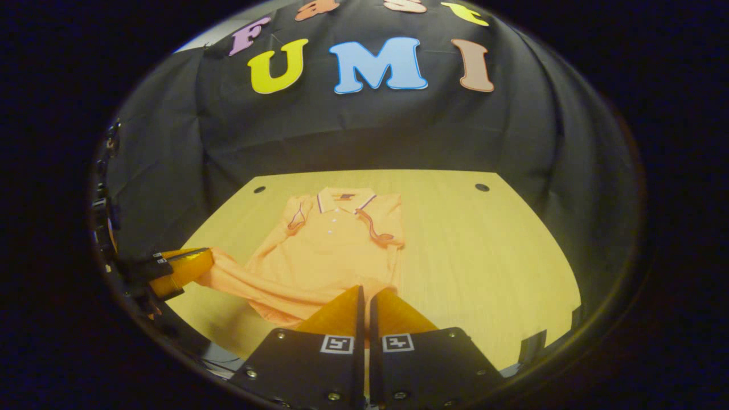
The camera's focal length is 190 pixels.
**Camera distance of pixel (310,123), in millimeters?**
I'd say 644 mm.

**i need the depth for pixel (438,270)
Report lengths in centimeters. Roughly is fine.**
I'd estimate 30 cm.

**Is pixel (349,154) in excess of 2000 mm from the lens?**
No

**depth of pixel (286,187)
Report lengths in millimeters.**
Its depth is about 627 mm.

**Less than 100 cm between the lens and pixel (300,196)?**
Yes

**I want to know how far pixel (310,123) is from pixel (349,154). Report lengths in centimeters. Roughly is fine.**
That's roughly 23 cm.

